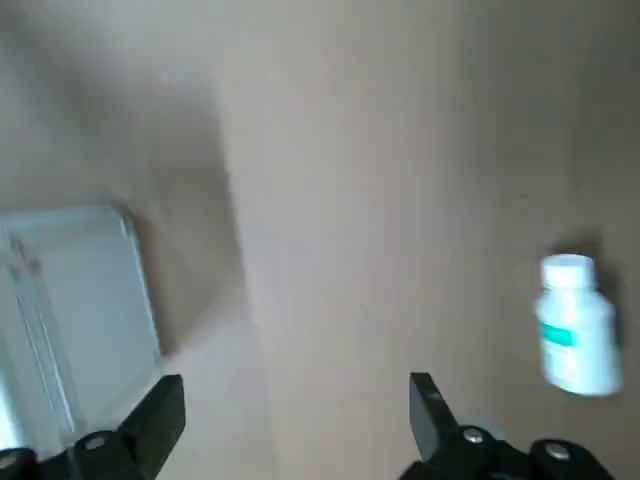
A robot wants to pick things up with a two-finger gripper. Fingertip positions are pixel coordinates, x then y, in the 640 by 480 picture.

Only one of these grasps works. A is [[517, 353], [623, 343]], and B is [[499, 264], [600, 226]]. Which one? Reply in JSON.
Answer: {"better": "A", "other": "slips"}

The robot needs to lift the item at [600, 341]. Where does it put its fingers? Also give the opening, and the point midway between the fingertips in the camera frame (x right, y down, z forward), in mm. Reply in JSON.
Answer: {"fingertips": [[512, 331], [622, 303]], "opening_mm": 83, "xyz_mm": [196, 61, 307]}

